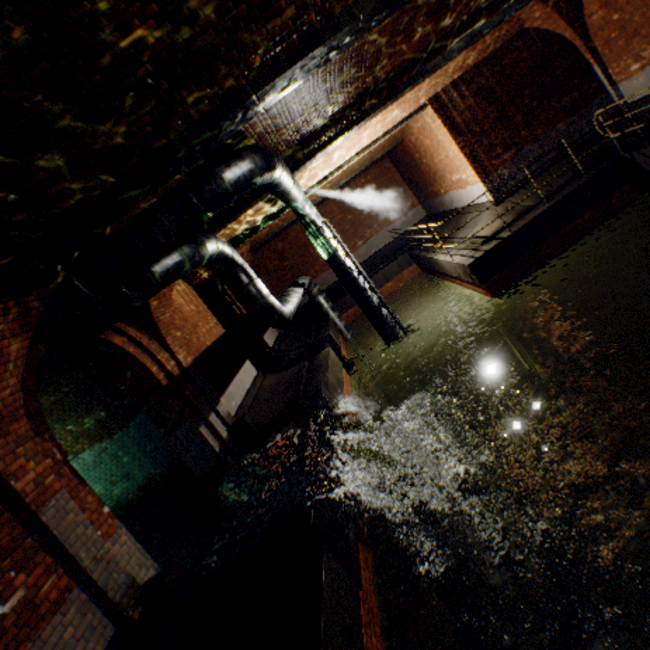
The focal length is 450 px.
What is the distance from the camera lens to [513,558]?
979 centimetres

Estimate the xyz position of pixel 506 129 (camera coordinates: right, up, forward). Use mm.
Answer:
(5696, 6139, 13358)

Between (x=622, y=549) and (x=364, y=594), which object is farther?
(x=622, y=549)

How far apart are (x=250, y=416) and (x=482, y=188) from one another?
9973 mm

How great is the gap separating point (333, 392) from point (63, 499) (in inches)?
243

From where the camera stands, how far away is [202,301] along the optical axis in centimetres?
1415

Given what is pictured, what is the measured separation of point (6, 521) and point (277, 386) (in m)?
8.38

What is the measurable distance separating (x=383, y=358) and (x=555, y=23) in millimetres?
15478

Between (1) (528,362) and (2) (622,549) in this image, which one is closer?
(2) (622,549)

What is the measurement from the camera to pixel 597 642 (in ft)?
24.9

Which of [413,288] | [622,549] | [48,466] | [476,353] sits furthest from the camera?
[413,288]

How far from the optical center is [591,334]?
12332 mm

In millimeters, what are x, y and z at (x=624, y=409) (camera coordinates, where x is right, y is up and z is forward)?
(7499, -2080, 11141)

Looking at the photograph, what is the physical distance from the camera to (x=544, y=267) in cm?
1162

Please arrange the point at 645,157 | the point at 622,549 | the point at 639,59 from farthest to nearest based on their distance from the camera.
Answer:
the point at 639,59
the point at 645,157
the point at 622,549

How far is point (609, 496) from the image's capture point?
984cm

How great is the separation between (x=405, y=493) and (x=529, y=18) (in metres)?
13.6

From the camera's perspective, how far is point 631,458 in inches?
398

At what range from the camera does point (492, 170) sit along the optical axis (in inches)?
536

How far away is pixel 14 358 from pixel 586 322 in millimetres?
12859

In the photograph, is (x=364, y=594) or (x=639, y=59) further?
(x=639, y=59)

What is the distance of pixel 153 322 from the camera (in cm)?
954

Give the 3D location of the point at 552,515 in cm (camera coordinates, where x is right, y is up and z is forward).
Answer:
(514, -426, 1031)
